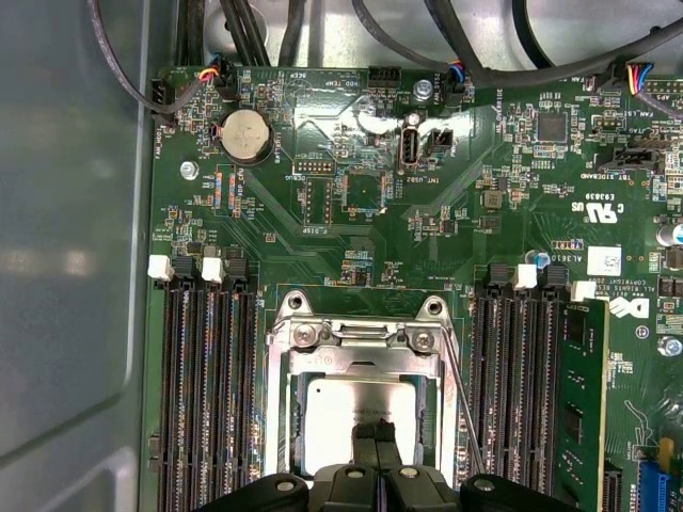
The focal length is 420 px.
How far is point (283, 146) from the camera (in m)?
0.17
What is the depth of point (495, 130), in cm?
16.9
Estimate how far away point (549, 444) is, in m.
0.16
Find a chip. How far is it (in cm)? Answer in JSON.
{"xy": [551, 130], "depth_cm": 16.7}
